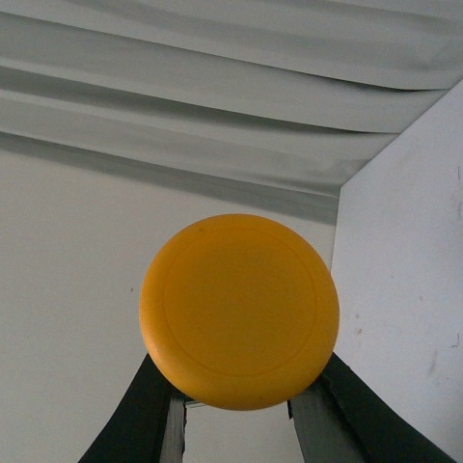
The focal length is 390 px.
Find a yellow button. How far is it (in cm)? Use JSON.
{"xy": [238, 303], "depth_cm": 7.0}
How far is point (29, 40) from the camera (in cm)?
52.2
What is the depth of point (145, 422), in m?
0.07
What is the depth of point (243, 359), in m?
0.07
